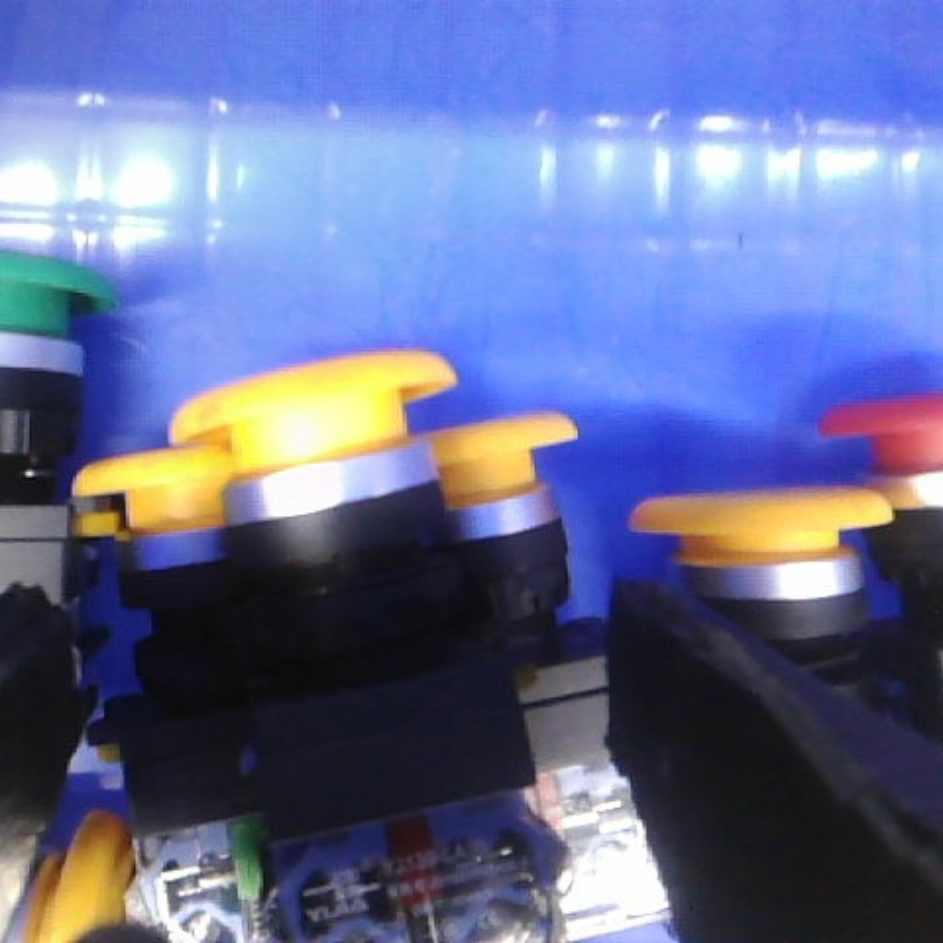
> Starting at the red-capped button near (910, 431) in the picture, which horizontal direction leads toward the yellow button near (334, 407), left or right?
left
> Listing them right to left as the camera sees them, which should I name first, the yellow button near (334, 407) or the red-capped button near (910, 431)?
the red-capped button
